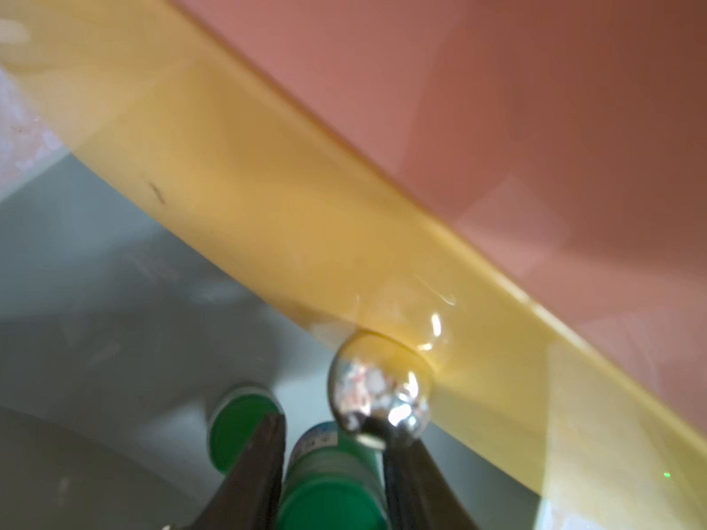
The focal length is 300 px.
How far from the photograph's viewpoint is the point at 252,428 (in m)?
0.113

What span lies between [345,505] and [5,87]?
274mm

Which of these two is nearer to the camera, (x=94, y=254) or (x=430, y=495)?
(x=430, y=495)

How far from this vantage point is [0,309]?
8.5 cm

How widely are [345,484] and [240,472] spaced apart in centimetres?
2.5

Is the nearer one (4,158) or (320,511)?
(320,511)

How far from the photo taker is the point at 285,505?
6.3 centimetres

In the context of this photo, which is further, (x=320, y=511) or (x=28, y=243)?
(x=28, y=243)

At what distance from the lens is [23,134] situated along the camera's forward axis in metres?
0.160

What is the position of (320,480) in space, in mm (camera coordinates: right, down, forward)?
(-8, 44, 65)

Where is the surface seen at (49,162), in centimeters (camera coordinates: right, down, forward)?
(-9.4, -3.0, 8.4)

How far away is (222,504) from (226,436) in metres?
0.058

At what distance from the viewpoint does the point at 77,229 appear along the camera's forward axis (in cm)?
9.8

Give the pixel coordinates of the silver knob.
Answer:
(378, 394)

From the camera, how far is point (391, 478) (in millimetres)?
74

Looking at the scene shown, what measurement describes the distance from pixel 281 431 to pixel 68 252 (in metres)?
0.097

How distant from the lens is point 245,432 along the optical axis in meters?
0.113

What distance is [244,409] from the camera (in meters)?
0.113
